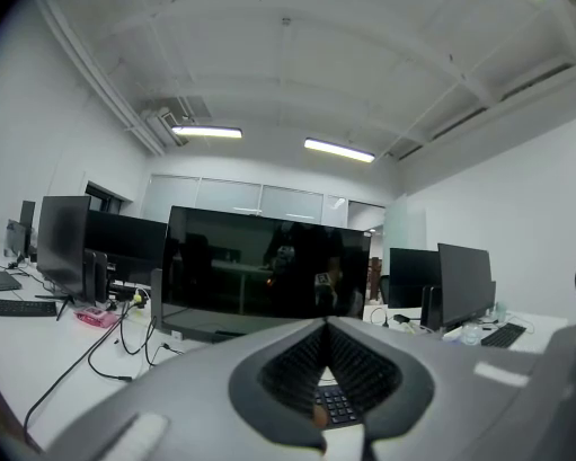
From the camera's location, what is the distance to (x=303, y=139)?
3255 mm

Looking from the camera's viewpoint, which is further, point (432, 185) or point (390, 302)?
point (432, 185)

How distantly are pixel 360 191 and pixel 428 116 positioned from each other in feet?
6.280

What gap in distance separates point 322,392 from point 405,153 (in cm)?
434.9

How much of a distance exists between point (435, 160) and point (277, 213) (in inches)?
121.15

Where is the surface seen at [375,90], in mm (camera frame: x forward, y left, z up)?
(1908, -1214, 2136)

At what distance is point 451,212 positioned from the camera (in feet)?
5.998

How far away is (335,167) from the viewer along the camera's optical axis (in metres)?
3.232

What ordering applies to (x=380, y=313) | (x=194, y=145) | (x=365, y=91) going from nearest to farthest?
1. (x=380, y=313)
2. (x=365, y=91)
3. (x=194, y=145)

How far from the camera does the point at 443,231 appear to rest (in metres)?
1.935

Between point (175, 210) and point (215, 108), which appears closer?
point (175, 210)

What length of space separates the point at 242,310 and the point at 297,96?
2889 millimetres

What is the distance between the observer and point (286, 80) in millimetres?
2117

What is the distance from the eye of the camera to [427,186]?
7.819 ft

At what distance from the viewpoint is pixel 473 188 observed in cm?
146.7

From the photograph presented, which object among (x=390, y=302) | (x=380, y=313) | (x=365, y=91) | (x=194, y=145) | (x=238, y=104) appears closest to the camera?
(x=390, y=302)

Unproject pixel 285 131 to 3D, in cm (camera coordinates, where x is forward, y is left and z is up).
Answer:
(324.8, 9.9, 203.6)

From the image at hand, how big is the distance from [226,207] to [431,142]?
3994mm

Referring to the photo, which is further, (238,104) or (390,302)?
(238,104)

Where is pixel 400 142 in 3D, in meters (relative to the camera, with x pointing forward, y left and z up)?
(2.802, -2.252, 1.874)

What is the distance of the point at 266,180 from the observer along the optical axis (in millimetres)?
3107

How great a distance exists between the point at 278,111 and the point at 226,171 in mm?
1467

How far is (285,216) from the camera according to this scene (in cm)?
304.7
